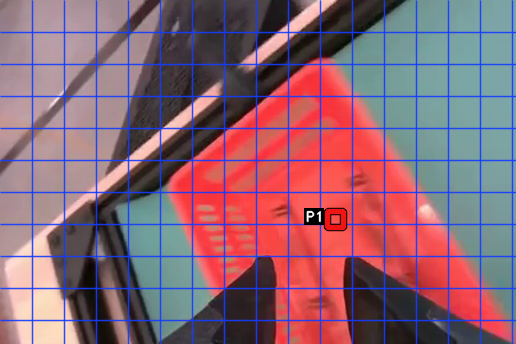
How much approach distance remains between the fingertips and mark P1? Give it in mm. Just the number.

140

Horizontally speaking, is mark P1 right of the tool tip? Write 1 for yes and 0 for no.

1

